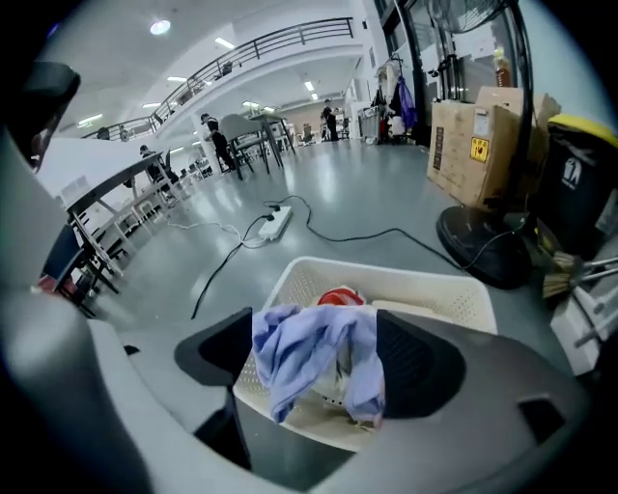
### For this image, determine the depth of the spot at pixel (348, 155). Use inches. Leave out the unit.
67.0

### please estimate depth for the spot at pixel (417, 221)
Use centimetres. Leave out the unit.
50.9

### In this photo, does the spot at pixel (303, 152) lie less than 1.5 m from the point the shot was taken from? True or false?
False.

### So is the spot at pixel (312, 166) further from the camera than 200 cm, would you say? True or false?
False.

